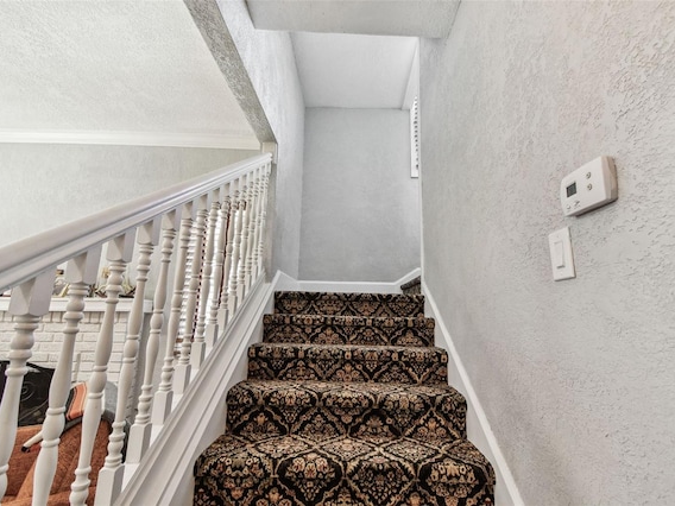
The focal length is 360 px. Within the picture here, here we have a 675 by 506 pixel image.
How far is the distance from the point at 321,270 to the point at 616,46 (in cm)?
319

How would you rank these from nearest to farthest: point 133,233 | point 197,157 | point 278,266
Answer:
1. point 133,233
2. point 278,266
3. point 197,157

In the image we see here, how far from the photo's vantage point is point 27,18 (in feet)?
6.97

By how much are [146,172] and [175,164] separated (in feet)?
0.89

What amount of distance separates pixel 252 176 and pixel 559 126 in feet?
4.75

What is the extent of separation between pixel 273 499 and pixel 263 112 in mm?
1761

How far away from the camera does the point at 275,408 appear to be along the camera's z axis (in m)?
1.42

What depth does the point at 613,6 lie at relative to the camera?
668 mm

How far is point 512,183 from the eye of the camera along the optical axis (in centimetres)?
109

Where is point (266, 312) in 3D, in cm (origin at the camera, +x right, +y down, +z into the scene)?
(-42, 36, 216)

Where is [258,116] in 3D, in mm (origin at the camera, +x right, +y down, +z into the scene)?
(-434, -754, 1996)

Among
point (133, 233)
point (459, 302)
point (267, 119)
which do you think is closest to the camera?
point (133, 233)

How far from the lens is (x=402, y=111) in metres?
4.05

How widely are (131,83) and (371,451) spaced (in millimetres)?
2956

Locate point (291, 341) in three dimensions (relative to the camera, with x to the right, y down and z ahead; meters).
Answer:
(-0.25, 0.49, 2.01)

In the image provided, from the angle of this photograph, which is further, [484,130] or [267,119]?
[267,119]

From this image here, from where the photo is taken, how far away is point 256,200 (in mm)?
2000

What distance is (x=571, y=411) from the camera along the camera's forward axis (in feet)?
2.60

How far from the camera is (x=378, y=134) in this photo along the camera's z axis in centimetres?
401

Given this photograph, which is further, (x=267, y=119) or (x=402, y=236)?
(x=402, y=236)

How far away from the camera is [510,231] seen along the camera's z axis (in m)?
1.10

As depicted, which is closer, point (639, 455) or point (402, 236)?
point (639, 455)

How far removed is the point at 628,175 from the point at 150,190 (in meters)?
3.61
